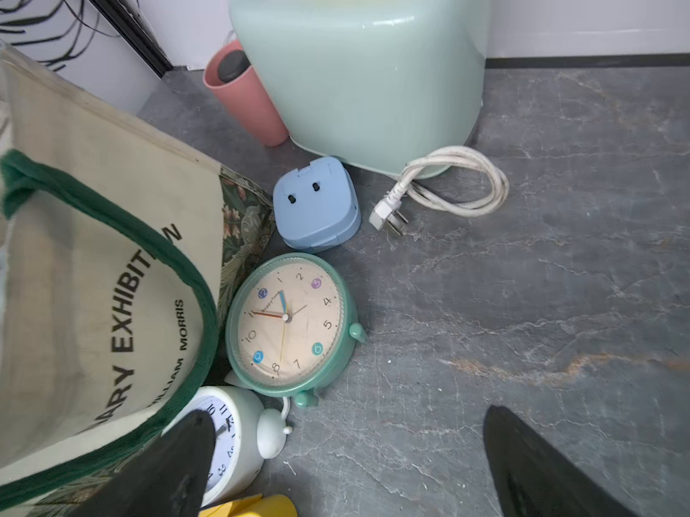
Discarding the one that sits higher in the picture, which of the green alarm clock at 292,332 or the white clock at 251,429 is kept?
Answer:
The white clock.
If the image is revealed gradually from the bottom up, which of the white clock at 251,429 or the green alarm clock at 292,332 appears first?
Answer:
The white clock.
